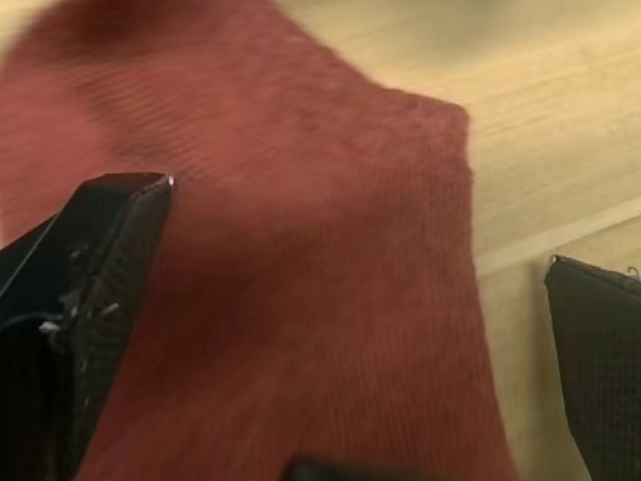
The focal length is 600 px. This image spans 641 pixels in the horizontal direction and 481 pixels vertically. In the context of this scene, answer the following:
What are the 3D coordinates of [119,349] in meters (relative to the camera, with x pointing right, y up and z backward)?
(-0.026, -0.014, -0.079)

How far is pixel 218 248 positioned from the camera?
4.05 inches

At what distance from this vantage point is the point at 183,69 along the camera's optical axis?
0.385 feet

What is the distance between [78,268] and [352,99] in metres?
0.070

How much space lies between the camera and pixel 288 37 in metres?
0.125

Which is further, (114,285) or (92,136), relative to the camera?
(92,136)

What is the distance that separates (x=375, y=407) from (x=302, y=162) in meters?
0.046

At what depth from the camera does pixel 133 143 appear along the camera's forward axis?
0.110m

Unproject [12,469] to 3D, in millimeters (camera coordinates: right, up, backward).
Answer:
(-33, -25, -66)

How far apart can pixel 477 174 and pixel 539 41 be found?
1.61 inches

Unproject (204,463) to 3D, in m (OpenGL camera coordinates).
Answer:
(-0.017, -0.032, -0.089)

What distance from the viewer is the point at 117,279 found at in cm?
7.6

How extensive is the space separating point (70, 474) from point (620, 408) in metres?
0.072

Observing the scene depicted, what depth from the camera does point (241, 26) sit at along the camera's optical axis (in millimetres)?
124

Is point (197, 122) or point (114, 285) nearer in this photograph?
point (114, 285)

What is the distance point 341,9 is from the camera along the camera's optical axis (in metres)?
0.130

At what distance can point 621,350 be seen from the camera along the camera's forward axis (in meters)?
0.085

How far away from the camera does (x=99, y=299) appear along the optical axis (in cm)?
7.0

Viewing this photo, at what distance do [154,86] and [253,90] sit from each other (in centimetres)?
1.9

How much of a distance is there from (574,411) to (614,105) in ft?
0.239
